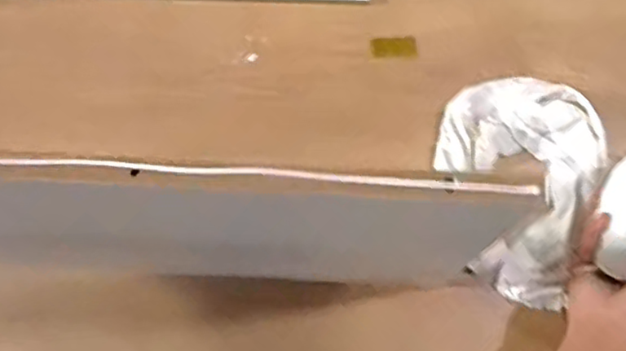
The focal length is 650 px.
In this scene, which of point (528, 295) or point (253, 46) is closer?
point (528, 295)

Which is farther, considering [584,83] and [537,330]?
[584,83]

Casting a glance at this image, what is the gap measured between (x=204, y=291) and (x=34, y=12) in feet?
1.145

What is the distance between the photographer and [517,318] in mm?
598

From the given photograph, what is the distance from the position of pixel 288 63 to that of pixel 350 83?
68 millimetres

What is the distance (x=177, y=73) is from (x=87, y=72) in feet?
0.313

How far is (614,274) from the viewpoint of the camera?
526mm

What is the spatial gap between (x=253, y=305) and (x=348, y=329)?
91 millimetres

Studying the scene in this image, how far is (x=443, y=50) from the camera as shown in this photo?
0.676 metres

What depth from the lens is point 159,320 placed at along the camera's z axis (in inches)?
23.84

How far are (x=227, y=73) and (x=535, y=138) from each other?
325 mm

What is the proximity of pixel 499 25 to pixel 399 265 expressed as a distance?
0.904 feet

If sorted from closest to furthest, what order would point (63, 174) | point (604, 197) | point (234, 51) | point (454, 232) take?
1. point (63, 174)
2. point (604, 197)
3. point (454, 232)
4. point (234, 51)

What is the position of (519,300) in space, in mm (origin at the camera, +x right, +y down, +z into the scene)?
(193, 117, 599)

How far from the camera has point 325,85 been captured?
689 mm

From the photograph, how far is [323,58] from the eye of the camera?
69.0 cm

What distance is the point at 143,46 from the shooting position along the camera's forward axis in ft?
2.231

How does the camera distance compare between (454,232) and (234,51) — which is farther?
(234,51)

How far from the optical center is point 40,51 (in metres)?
0.712

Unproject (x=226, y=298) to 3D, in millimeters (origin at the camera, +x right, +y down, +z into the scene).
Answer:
(-79, 113, 611)

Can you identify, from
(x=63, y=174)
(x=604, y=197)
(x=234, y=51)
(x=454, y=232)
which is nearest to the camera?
(x=63, y=174)

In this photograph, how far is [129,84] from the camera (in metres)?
0.686

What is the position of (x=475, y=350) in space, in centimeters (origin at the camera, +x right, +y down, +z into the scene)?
(14.9, 16.0, 59.2)
